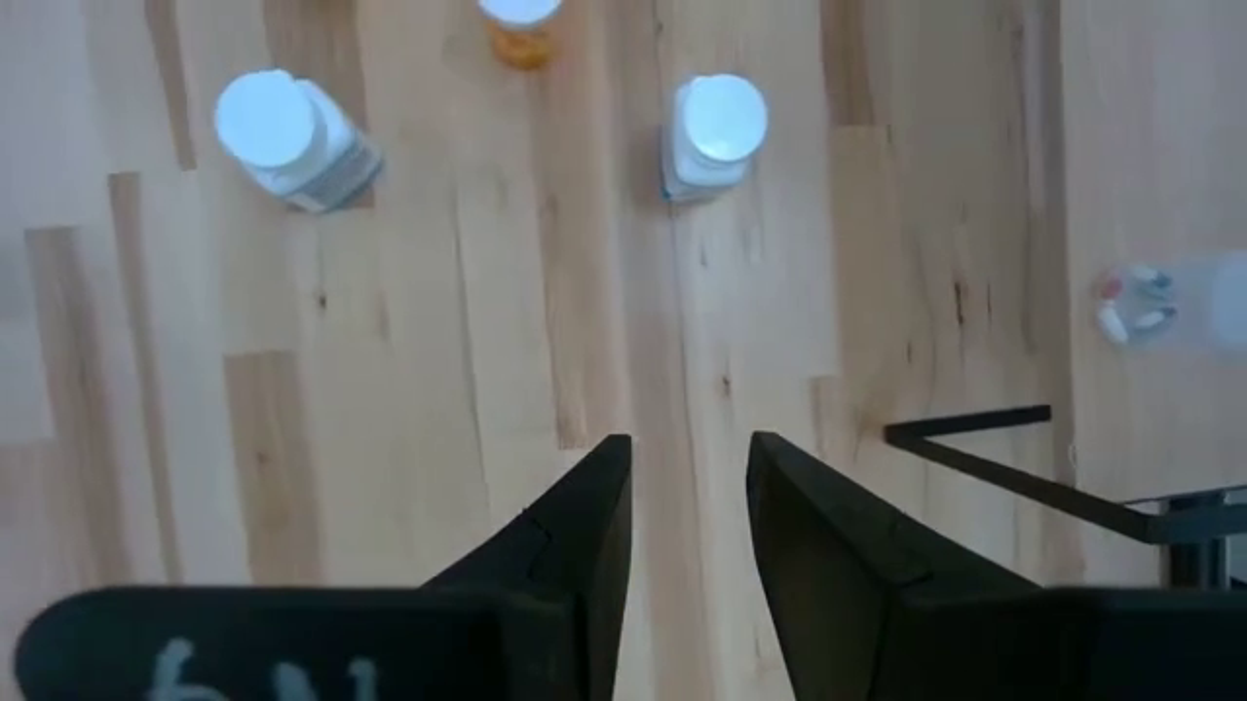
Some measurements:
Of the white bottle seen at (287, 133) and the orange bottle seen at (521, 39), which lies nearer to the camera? white bottle
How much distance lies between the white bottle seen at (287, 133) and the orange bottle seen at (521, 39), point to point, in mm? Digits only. 121
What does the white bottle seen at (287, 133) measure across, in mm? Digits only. 48
